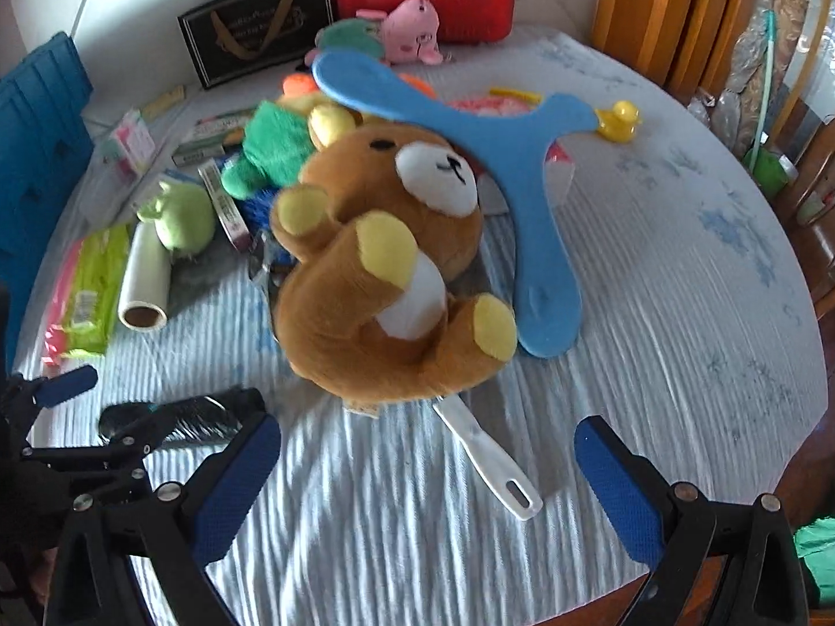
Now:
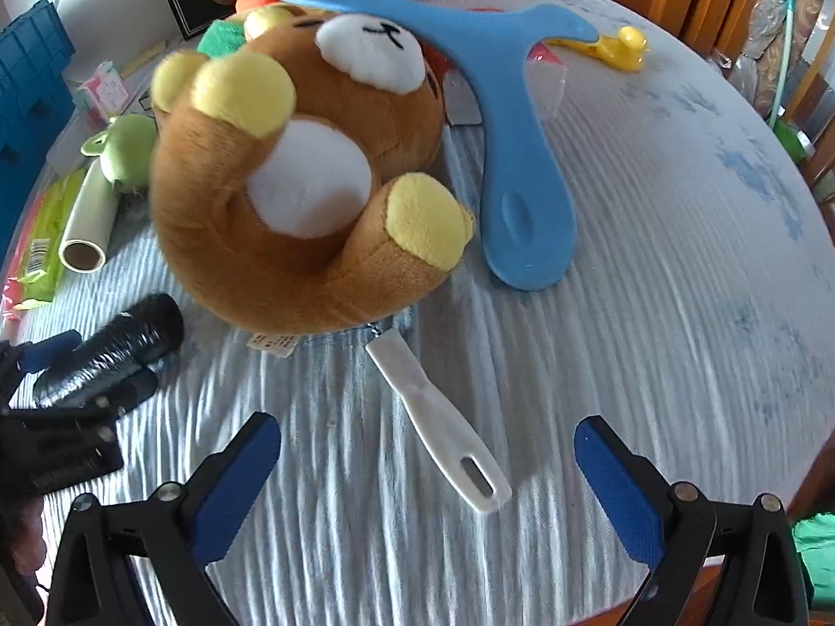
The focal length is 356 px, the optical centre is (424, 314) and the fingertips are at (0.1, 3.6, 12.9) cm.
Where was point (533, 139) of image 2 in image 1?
[550, 237]
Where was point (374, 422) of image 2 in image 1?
[440, 461]
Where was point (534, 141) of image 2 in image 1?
[551, 239]
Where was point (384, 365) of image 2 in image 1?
[450, 420]
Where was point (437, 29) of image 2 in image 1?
[475, 139]
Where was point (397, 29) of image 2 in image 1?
[458, 161]
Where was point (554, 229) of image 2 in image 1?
[566, 310]
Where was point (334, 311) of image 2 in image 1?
[431, 390]
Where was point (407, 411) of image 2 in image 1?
[466, 452]
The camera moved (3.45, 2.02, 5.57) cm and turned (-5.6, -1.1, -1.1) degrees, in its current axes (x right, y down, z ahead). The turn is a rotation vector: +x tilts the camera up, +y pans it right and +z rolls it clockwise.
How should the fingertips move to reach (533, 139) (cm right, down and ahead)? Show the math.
In image 1: (550, 237)
Lens distortion: too large to triangulate
Estimated depth ≈ 16.0 cm
Right of the camera ≈ 5.6 cm
Down from the camera ≈ -9.0 cm
From the fingertips = (right, down, depth) - fingertips = (5.6, -9.0, 16.0) - (0.1, 3.6, 12.9) = (5.5, -12.6, 3.1) cm
Would the fingertips close on that exact spot? no
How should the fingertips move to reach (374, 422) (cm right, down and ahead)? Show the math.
In image 1: (440, 461)
Lens distortion: small
With the camera's turn undone = (440, 461) rotated by (5.6, 1.1, 1.1) degrees = (444, 422)
Disparity in x = 444 - 374 = 70 px
Pixels from centre = 444 - 424 = 20 px
Depth = (focal length · move right - pixels from centre · move ahead) / disparity = (356 · 3.45 - 20 · 5.57) / 70 = (1228.2 - 111.4) / 70 = 1116.8 / 70 = 16.0 cm
Right of the camera ≈ -2.3 cm
Down from the camera ≈ 5.0 cm
From the fingertips = (right, down, depth) - fingertips = (-2.3, 5.0, 16.0) - (0.1, 3.6, 12.9) = (-2.4, 1.4, 3.1) cm
Would the fingertips close on that exact spot? no
